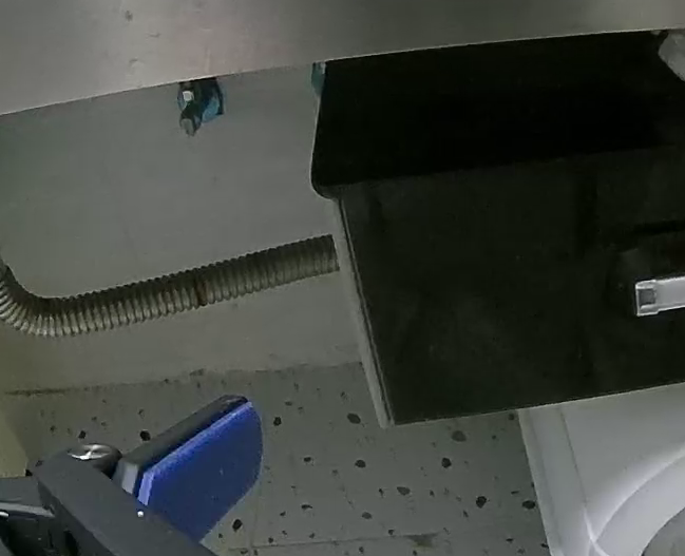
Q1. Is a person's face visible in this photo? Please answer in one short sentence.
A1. No, a person's face is not visible.

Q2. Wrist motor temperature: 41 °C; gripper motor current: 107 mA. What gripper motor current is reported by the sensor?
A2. 107 mA

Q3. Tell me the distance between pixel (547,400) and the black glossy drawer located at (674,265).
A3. roughly 13.9 centimetres

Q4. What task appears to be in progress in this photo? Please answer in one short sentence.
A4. The gripper appears to be approaching a dark unit with a handle, although the exact task is not clear.

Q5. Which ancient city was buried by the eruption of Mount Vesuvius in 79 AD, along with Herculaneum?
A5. Pompeii

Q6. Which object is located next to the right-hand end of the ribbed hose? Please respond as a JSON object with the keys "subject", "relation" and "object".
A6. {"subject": "ribbed hose", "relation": "next to", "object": "black box-like unit"}

